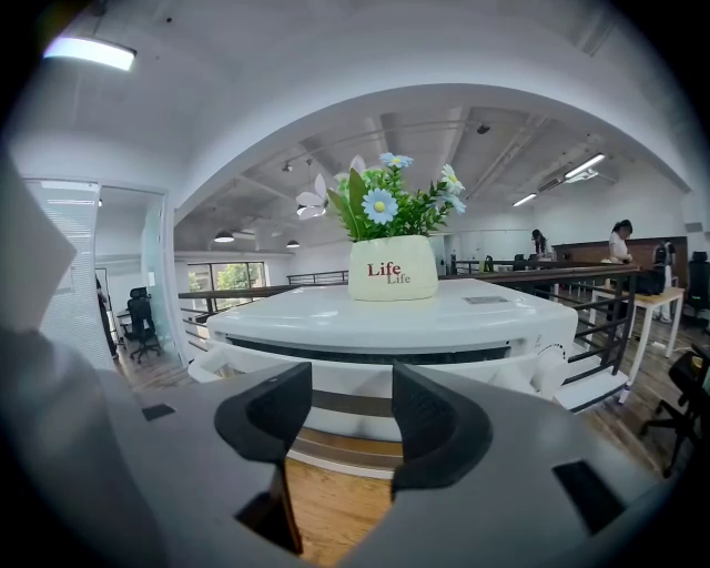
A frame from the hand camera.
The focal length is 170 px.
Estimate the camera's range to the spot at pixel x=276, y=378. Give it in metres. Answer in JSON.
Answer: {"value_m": 0.069}
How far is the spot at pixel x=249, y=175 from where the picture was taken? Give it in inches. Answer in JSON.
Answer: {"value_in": 117.9}
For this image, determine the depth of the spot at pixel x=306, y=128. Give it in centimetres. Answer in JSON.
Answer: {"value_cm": 108.7}
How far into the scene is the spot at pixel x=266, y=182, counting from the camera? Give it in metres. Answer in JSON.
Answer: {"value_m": 3.405}
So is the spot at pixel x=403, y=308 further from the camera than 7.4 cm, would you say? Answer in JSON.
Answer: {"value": true}
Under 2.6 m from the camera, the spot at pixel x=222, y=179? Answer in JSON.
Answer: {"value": true}
